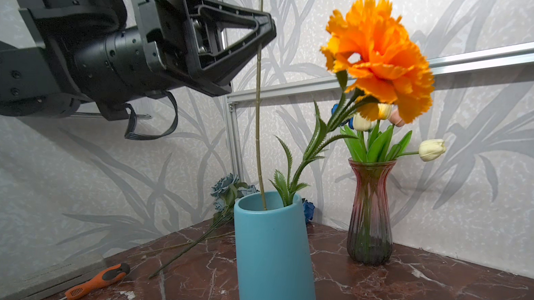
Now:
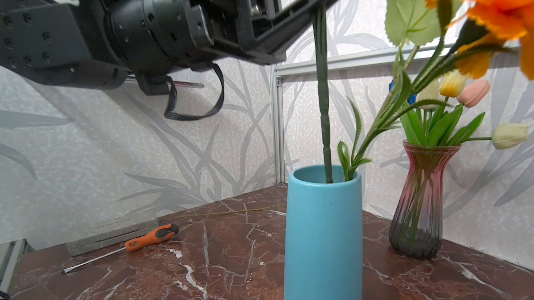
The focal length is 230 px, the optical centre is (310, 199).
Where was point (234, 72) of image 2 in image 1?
[185, 101]
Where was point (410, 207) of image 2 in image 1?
[362, 218]
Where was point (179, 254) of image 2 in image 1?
[131, 295]
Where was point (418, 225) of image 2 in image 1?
[370, 233]
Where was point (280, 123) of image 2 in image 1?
[237, 147]
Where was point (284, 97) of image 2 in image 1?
[239, 122]
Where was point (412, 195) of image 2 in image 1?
[362, 207]
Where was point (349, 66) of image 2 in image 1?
[297, 92]
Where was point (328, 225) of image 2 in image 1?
[274, 248]
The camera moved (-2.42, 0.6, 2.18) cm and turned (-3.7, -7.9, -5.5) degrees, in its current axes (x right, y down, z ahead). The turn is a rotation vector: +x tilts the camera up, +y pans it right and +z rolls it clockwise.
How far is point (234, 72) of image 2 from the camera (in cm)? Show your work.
Match in image 1: (185, 101)
Lens distortion: small, but non-square pixels can throw off triangulation
Depth by eye ≈ 77.8 cm
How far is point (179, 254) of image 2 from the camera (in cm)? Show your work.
Match in image 1: (131, 295)
Lens distortion: small, but non-square pixels can throw off triangulation
Depth by eye ≈ 48.4 cm
